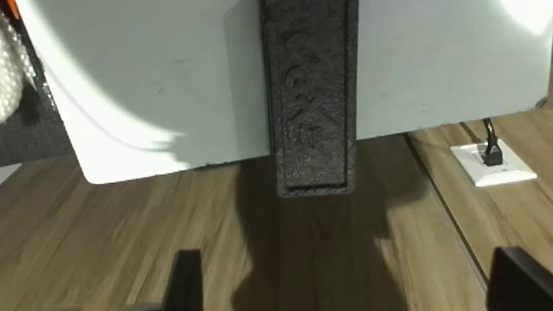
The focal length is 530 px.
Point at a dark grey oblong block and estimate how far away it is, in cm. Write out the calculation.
Position in the image: (309, 0)
Edge pixels: (266, 85), (356, 80)
Size in the image = √((356 - 266)² + (85 - 80)²) = 90 px
Actual size ≈ 5.1 cm
Distance from the camera = focal length × actual size / size in the image = 530 × 5.1 / 90 = 30.0 cm
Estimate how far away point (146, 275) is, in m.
0.781
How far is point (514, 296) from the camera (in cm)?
14.6
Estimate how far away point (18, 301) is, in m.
0.786
